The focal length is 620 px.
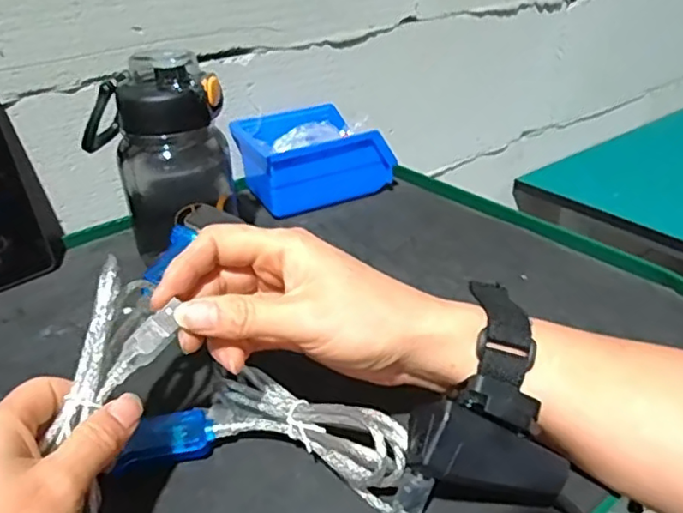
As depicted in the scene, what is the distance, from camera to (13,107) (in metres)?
0.50

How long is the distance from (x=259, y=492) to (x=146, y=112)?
11.25 inches

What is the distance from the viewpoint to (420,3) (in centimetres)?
73.3

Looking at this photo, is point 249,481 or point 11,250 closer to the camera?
point 249,481

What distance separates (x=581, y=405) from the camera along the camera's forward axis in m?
0.29

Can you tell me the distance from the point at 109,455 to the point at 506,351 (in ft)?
0.61

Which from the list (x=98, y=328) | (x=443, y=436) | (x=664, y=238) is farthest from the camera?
(x=664, y=238)

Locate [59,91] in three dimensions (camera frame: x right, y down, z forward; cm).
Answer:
(-23.8, -13.9, 52.1)

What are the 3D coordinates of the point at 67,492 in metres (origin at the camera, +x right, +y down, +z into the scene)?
(-0.105, 0.090, 0.236)

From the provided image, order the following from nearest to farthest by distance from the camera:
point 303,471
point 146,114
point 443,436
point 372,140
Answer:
1. point 443,436
2. point 303,471
3. point 146,114
4. point 372,140

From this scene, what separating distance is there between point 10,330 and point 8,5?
0.25 metres

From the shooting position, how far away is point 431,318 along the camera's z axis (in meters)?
0.29

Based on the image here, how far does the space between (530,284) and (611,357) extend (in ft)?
0.59

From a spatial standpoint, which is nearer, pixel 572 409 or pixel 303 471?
pixel 572 409

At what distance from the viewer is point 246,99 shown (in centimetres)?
63.9

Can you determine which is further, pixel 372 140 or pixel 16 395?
pixel 372 140

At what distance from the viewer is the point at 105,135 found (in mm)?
494

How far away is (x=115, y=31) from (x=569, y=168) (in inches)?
32.81

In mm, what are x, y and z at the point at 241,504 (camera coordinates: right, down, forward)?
(-51, 126, 312)

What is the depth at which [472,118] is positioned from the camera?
2.942 feet

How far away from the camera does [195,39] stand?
0.58 m

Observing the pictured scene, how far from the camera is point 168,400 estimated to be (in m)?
0.39

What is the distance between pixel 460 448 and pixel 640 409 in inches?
3.61
